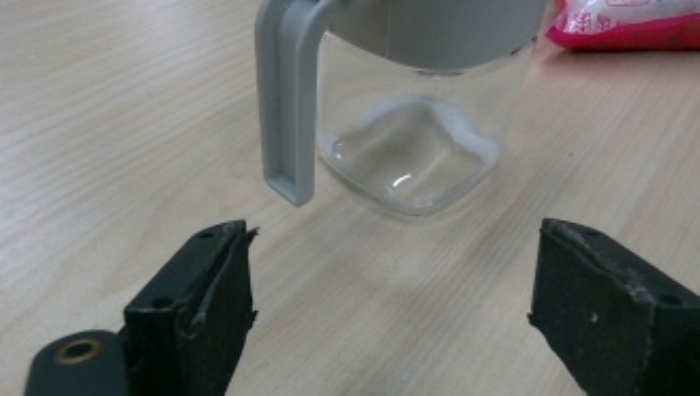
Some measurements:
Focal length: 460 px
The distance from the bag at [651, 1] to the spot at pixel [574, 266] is 26.7 centimetres.
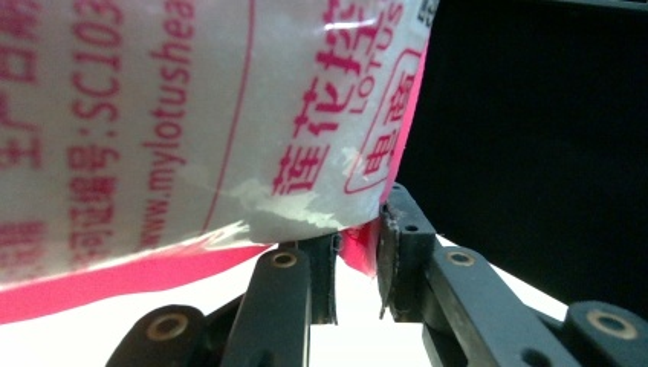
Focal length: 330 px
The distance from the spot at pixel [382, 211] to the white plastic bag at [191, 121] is 5.4 centimetres.
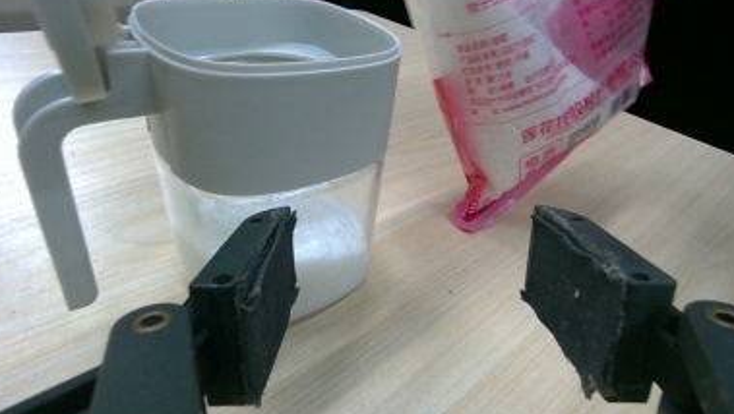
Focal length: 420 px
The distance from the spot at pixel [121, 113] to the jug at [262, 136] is 3.7 centimetres.
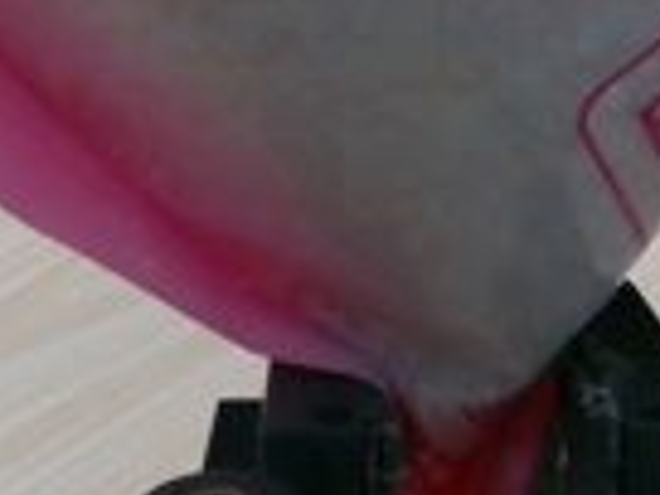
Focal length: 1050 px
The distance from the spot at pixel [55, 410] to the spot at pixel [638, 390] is 13.0 centimetres.
